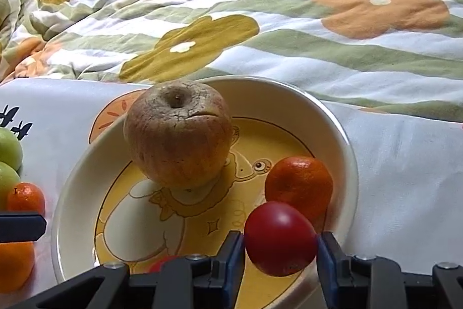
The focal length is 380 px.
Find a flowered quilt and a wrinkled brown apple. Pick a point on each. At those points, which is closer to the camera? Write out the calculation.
Flowered quilt: pixel (323, 7), depth: about 72.2 cm
Wrinkled brown apple: pixel (178, 133), depth: about 20.8 cm
Compare the depths: 20.8 < 72.2
Closer: wrinkled brown apple
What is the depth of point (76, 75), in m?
0.829
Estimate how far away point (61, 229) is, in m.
0.217
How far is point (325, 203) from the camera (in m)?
0.201
